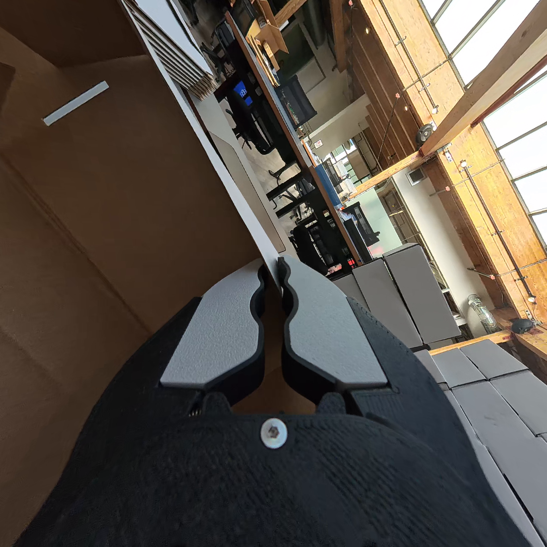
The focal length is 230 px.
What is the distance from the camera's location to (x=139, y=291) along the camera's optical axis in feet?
0.458

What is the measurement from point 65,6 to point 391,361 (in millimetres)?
187

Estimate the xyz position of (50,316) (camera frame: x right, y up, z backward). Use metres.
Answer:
(-0.111, -0.021, -0.114)

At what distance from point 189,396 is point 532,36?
12.275 ft

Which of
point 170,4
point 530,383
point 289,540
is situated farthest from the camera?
point 170,4

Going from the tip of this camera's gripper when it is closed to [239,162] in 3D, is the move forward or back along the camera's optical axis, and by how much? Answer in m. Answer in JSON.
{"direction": "forward", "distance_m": 0.347}

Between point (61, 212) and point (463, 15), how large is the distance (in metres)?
7.809

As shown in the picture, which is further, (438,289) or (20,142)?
(438,289)

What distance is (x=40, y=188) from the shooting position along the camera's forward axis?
12.3 centimetres

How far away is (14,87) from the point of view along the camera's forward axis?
0.367ft

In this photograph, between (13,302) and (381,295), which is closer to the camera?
(13,302)

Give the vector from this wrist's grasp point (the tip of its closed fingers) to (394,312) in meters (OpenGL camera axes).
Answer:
(0.198, -0.073, -0.233)

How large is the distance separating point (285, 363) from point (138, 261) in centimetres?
10.8

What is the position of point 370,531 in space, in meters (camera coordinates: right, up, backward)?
(0.016, -0.043, -0.038)

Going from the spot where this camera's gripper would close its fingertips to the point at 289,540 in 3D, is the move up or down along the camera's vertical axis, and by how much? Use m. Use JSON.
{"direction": "down", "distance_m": 0.051}

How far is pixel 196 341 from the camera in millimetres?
76

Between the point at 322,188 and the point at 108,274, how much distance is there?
5.180 feet

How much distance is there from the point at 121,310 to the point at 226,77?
5.551 metres

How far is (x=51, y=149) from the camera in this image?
0.389 ft

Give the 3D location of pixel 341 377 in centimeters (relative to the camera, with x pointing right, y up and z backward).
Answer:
(1.9, -2.9, -6.5)

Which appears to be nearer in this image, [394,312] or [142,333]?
[142,333]

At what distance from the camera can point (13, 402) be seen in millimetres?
93

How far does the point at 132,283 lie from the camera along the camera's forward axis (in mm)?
138

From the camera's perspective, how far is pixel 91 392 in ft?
0.377

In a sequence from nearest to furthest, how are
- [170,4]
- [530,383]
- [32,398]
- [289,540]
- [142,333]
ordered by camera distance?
1. [289,540]
2. [32,398]
3. [142,333]
4. [530,383]
5. [170,4]

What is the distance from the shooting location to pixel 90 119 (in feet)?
0.382

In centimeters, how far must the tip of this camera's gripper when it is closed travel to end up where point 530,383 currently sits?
43.2
